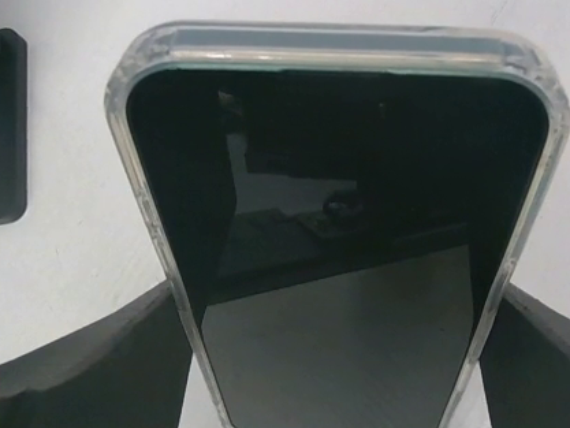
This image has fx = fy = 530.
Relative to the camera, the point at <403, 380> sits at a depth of 13.9 cm.
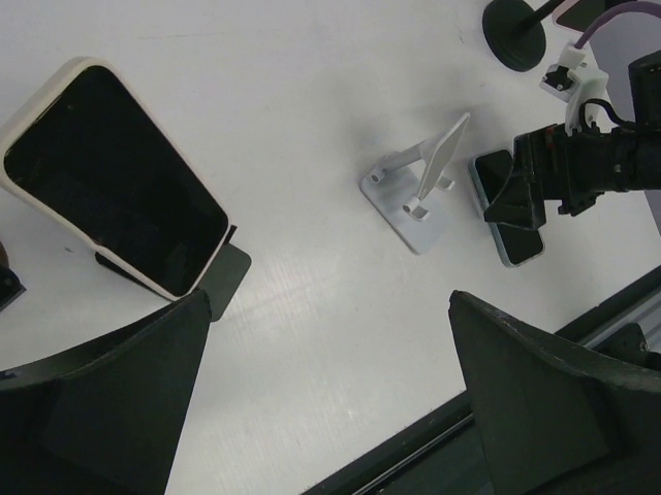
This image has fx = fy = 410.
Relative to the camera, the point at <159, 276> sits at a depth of 25.7 cm.
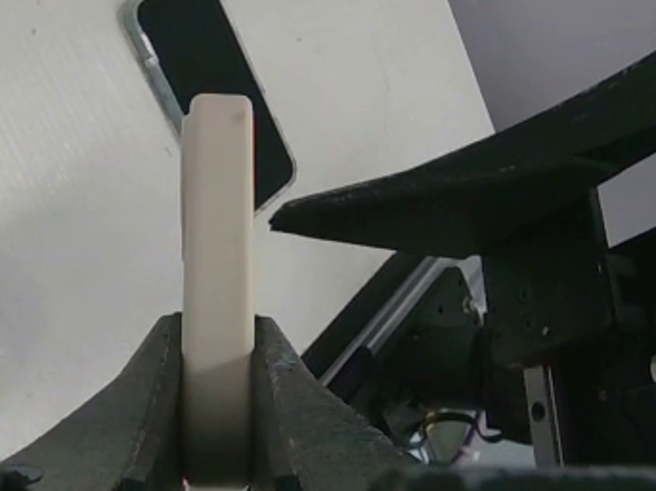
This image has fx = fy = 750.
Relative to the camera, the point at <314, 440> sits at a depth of 8.5 cm.
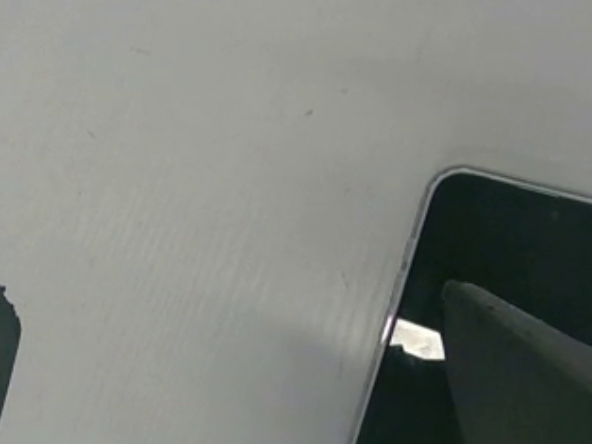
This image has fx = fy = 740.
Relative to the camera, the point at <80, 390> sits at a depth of 30.3 cm.
